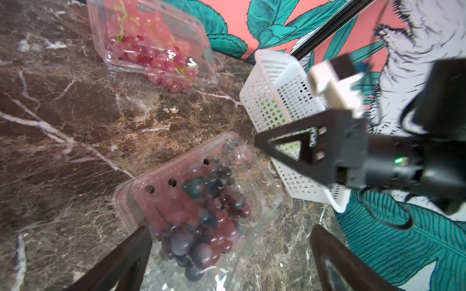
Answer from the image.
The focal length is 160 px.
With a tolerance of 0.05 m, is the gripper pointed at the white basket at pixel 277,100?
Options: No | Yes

No

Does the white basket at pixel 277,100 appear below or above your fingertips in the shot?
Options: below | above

above

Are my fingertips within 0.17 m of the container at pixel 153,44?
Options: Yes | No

No

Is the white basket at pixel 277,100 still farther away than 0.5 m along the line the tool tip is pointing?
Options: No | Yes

No

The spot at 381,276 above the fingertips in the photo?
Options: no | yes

no

